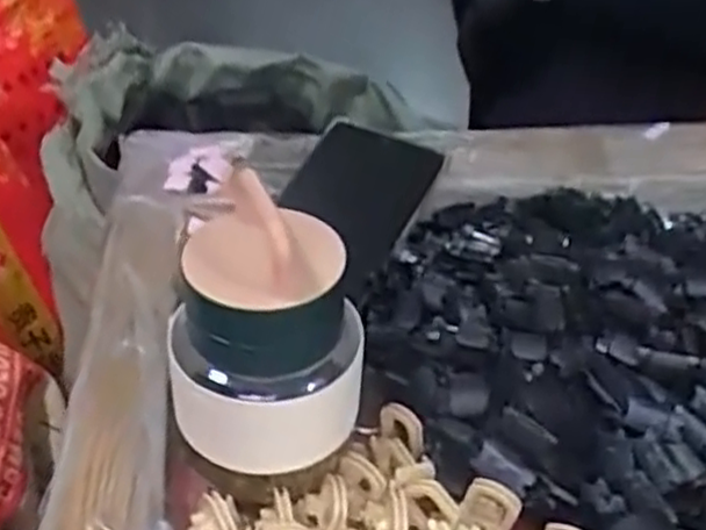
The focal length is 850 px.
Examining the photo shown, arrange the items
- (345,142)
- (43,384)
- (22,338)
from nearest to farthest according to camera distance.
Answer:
1. (345,142)
2. (43,384)
3. (22,338)

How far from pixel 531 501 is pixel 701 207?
0.243 metres

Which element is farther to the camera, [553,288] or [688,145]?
[688,145]

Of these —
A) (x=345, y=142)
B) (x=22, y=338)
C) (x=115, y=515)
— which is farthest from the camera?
(x=22, y=338)

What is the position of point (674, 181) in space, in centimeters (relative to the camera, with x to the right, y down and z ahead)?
(18.3, -4.7, 50.2)

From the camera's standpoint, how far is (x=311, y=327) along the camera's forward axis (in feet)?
1.037

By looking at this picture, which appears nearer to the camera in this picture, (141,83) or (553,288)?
(553,288)

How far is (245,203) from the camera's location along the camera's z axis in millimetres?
305

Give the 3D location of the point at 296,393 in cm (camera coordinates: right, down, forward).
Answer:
(-2.1, 4.8, 31.7)

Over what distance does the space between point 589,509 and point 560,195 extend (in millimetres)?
197

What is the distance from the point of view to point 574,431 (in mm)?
363

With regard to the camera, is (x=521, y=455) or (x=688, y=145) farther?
(x=688, y=145)

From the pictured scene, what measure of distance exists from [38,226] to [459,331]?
0.691 meters

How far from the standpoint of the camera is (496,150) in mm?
527

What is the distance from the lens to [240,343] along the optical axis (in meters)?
0.301

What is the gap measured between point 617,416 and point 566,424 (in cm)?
2.2

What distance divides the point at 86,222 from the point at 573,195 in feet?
1.372

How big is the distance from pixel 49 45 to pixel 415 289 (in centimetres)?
73.4

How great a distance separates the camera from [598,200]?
48.7 cm

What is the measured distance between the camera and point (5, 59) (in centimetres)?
97.7

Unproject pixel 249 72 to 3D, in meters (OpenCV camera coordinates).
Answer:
(-0.124, -0.229, 1.005)

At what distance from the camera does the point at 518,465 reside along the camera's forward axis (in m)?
0.346

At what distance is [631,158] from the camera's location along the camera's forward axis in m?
0.502
